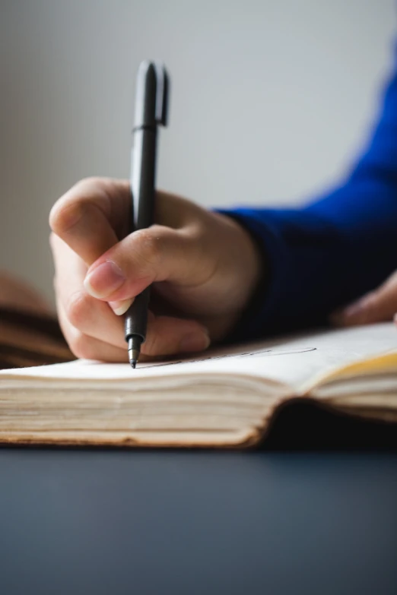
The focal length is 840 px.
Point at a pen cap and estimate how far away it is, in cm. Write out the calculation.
Position in the image: (151, 95)
Opposite edges: (150, 126), (153, 62)
Size in pixels = √((153 − 150)² + (126 − 62)²) = 64 px
Physical size ≈ 2.9 cm
Distance from the camera = focal length × physical size / size in pixels = 840 × 2.9 / 64 = 38.1 cm
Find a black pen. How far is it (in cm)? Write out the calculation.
Position in the image: (145, 180)
Opposite edges: (134, 367), (152, 64)
Size in pixels = √((152 − 134)² + (367 − 64)²) = 304 px
Physical size ≈ 13.7 cm
Distance from the camera = focal length × physical size / size in pixels = 840 × 13.7 / 304 = 37.9 cm
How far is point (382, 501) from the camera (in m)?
0.256
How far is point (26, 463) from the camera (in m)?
0.286
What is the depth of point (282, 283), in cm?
42.8
